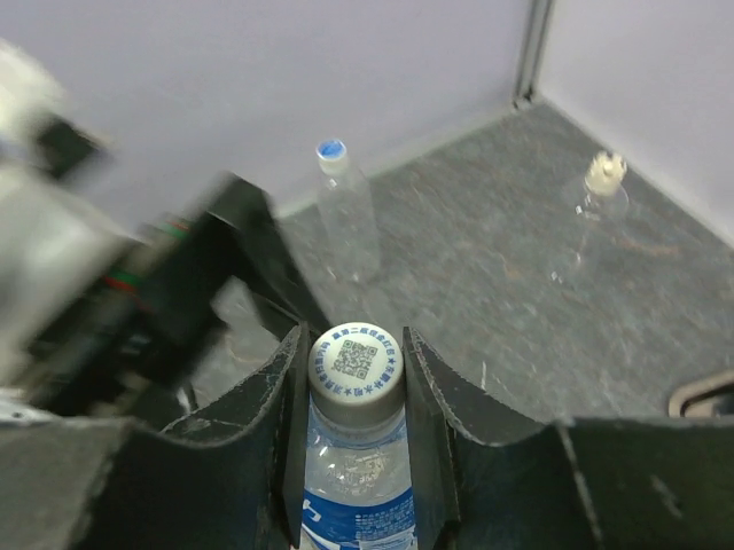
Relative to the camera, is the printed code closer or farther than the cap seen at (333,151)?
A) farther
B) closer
B) closer
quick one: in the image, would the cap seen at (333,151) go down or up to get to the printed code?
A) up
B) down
B) down
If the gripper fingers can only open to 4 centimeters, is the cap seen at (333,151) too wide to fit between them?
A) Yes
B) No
B) No
